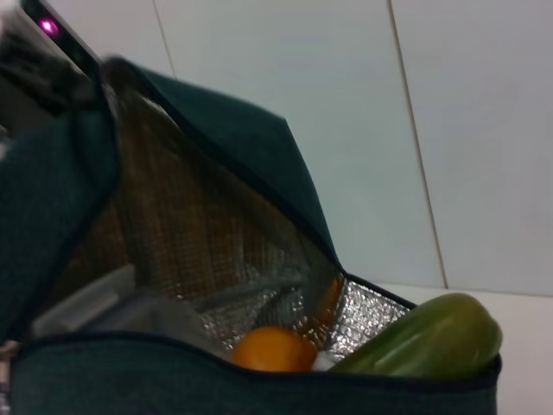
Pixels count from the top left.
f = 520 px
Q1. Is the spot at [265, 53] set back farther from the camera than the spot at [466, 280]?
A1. yes

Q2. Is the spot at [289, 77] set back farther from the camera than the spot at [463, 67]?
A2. yes

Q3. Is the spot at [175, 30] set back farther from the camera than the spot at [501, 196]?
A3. yes

